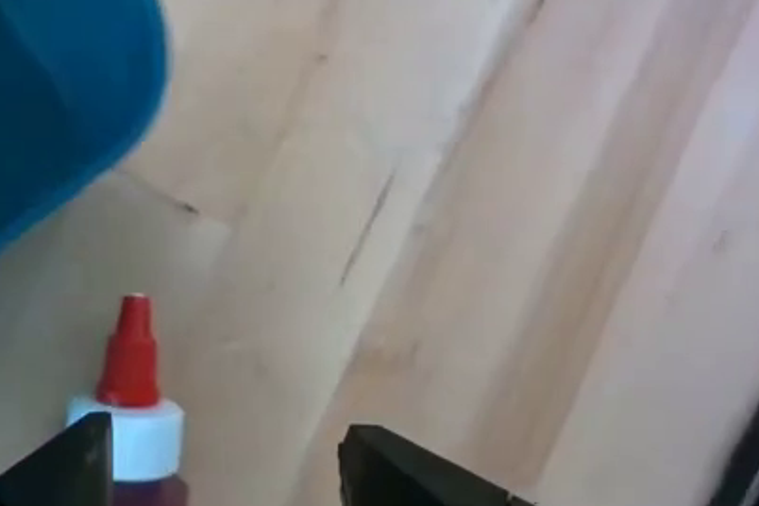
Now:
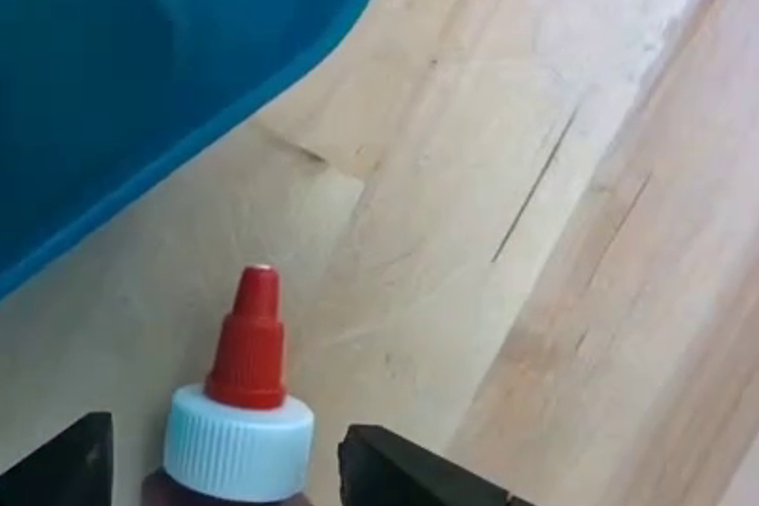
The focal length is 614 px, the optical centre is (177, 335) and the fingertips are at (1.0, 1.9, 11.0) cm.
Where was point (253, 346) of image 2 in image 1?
[132, 359]
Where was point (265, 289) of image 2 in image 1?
[139, 313]
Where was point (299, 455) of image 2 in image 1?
[172, 444]
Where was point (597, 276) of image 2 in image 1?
[424, 298]
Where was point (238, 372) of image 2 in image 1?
[120, 380]
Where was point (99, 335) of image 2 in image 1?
[10, 352]
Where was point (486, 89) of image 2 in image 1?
[324, 154]
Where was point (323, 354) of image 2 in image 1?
[203, 365]
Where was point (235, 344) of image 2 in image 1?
[117, 358]
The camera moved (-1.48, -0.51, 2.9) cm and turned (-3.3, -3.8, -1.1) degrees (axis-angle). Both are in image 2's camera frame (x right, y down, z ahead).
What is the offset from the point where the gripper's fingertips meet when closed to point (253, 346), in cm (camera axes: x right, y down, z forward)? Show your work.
Same point in image 1: (132, 359)
Lens distortion: small
Without the rotation = (132, 359) rotated by (3.3, 3.8, 1.1) degrees = (173, 323)
Disparity in x = 173 - 253 = -80 px
Pixels from centre = 173 - 177 = -4 px
Depth = (focal length * move right - pixels from centre * move ahead) / disparity = (614 * (-1.48) - (-4) * 2.9) / (-80) = (-908.72 - (-11.6)) / (-80) = -897.12 / (-80) = 11.2 cm
Right of the camera = (x - centre x) * depth / focal length = (253 - 177) * 11.2 / 614 = 1.4 cm
Down from the camera = (y - centre y) * depth / focal length = (346 - 335) * 11.2 / 614 = 0.2 cm
Offset = (right, down, depth) - fingertips = (1.4, 0.2, 11.2) - (1.0, 1.9, 11.0) = (0.4, -1.7, 0.2) cm
Between the fingers? maybe
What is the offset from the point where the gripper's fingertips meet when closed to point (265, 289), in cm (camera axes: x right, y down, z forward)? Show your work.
Same point in image 1: (139, 313)
Lens distortion: small
Without the rotation = (139, 313) rotated by (3.3, 3.8, 1.1) degrees = (180, 277)
Disparity in x = 180 - 265 = -85 px
Pixels from centre = 180 - 177 = 3 px
Depth = (focal length * move right - pixels from centre * move ahead) / disparity = (614 * (-1.48) - 3 * 2.9) / (-85) = (-908.72 - 8.7) / (-85) = -917.42 / (-85) = 10.8 cm
Right of the camera = (x - centre x) * depth / focal length = (265 - 177) * 10.8 / 614 = 1.5 cm
Down from the camera = (y - centre y) * depth / focal length = (289 - 335) * 10.8 / 614 = -0.8 cm
Offset = (right, down, depth) - fingertips = (1.5, -0.8, 10.8) - (1.0, 1.9, 11.0) = (0.5, -2.7, -0.2) cm
Between the fingers? no
